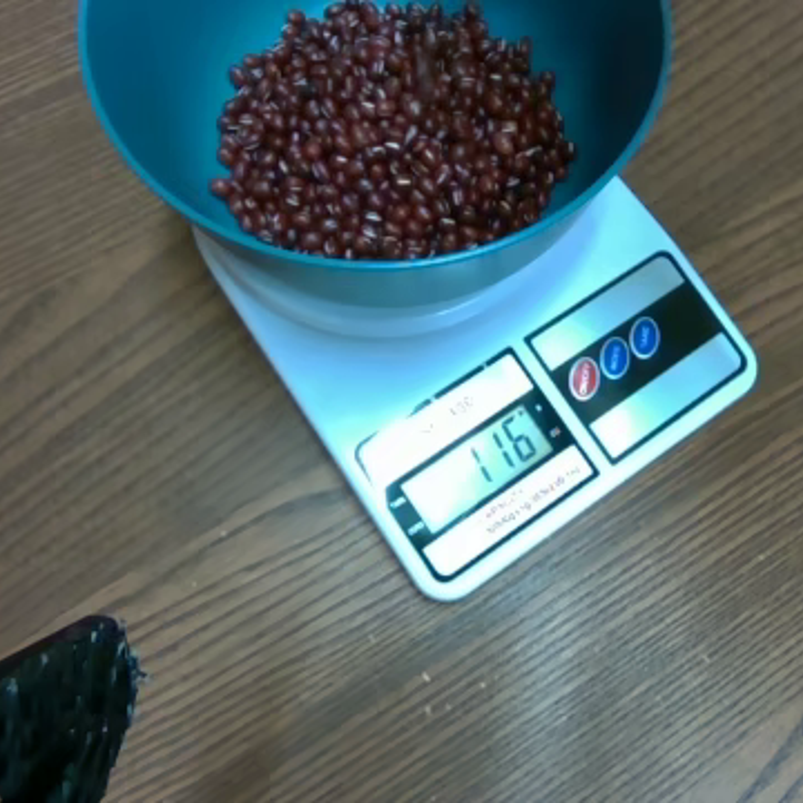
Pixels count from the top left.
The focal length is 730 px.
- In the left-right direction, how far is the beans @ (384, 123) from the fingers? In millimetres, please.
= left 34
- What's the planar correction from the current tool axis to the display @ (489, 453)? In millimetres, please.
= right 1, down 55
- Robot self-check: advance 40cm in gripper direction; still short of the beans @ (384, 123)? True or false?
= False.
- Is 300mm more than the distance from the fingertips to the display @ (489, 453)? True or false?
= True.
